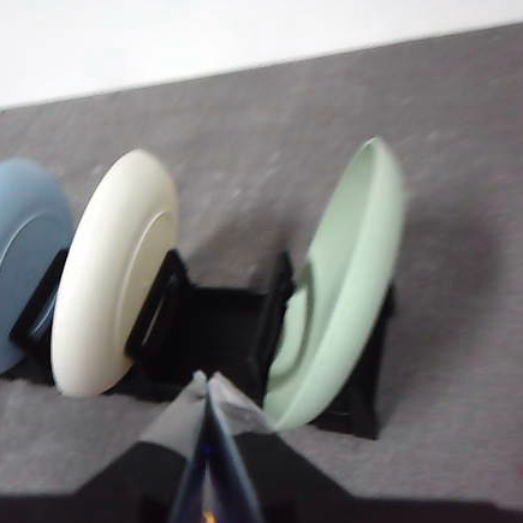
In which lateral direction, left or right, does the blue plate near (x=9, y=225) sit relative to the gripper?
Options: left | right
left
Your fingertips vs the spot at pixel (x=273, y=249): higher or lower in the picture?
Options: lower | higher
lower
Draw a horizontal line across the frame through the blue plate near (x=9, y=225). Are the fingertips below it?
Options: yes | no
yes
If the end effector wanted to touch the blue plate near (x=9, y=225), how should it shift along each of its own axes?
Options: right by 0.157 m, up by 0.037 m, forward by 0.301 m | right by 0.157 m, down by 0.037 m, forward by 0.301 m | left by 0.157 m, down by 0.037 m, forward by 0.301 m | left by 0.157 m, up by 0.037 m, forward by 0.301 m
left by 0.157 m, down by 0.037 m, forward by 0.301 m
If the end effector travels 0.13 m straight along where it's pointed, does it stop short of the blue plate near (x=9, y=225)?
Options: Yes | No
Yes
